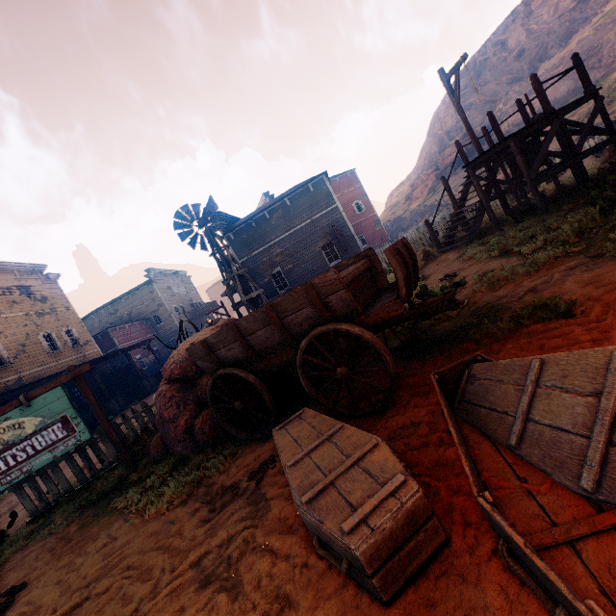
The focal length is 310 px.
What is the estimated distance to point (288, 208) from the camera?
2067 centimetres

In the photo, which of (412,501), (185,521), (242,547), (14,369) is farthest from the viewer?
(14,369)

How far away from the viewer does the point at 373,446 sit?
2180mm

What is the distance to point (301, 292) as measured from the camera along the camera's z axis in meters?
3.45

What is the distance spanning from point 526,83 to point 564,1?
527 inches

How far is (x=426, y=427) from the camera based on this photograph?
8.95 ft

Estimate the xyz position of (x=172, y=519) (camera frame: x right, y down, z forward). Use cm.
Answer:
(-156, 244, 356)

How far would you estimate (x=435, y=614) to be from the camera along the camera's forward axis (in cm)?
146

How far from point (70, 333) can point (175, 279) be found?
2409 cm

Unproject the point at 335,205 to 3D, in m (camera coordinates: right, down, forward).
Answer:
(1.80, -6.73, 20.22)

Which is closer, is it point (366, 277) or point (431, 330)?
point (366, 277)

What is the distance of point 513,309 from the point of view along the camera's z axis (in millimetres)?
4082

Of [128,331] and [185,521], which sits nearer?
[185,521]

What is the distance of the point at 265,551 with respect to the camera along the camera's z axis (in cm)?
225

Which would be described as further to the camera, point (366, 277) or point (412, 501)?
point (366, 277)

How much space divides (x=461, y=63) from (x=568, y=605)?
1224 cm

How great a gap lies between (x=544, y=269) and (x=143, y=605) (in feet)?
20.5

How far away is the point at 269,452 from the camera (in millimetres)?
3842

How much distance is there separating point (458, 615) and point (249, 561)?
1.43 meters

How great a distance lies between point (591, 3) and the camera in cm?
4391

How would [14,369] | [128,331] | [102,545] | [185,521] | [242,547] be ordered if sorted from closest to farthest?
[242,547], [185,521], [102,545], [14,369], [128,331]

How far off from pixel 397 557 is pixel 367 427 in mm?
1645

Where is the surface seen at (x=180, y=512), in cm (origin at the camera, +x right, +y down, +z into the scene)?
(-148, 238, 358)
